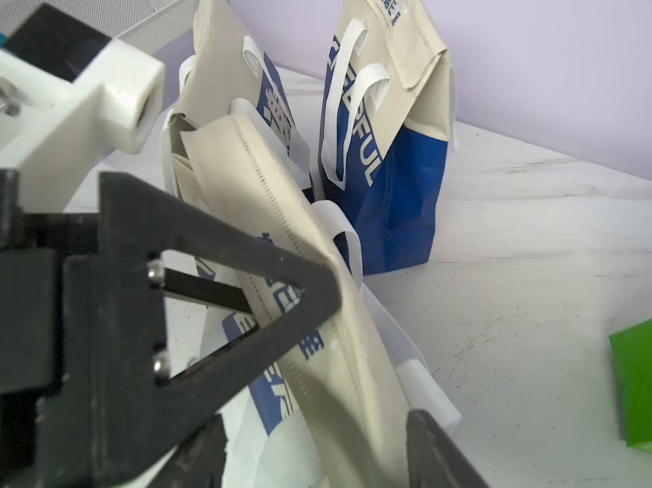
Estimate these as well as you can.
<question>Determine whether the white handle seen at (373, 76) is positioned to the right of the gripper in the frame.
a: Yes
b: No</question>
<answer>a</answer>
<question>What is the projected distance from the fingertips to the white handle seen at (373, 76) along the approach direction?
a: 11 cm
b: 5 cm
c: 23 cm
d: 2 cm</question>
<answer>c</answer>
<question>In the gripper's frame, what's the up/down move from the current aim to the white handle seen at (373, 76)?
a: 7 cm up
b: 7 cm down</question>
<answer>a</answer>
